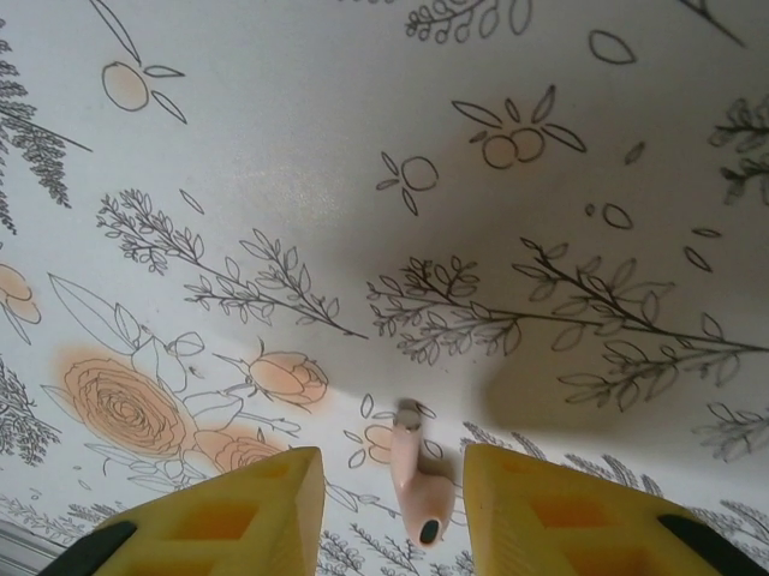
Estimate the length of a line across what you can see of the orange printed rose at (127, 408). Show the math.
Actual size ≈ 4.0 cm
Edge pixels: (65, 376), (193, 443)
Apparent size = √((193 − 65)² + (443 − 376)²) = 144 px
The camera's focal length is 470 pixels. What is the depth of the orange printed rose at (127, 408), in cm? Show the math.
Distance from the camera = focal length × actual size / apparent size = 470 × 4.0 / 144 = 13.1 cm
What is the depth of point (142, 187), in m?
0.09
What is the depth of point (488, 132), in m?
0.07
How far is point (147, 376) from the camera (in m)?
0.12
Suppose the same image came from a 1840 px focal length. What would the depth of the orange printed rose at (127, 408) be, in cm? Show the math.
Distance from the camera = focal length × actual size / apparent size = 1840 × 4.0 / 144 = 51.1 cm
